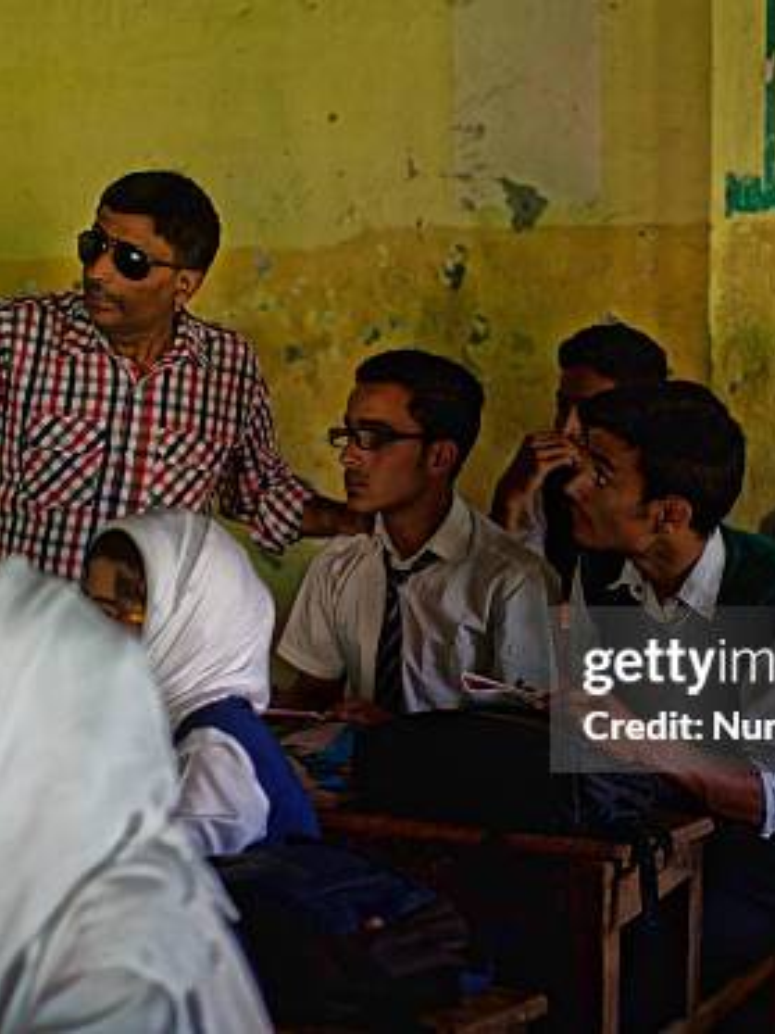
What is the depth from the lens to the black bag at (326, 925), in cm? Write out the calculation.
Edge pixels: (238, 936), (467, 936)
True size across the view ≈ 26.6 cm
Size in the image = 467 - 238 = 229 px
Focal length ≈ 2220 px
Depth = focal length * true size / size in the image = 2220 * 26.6 / 229 = 257.9 cm
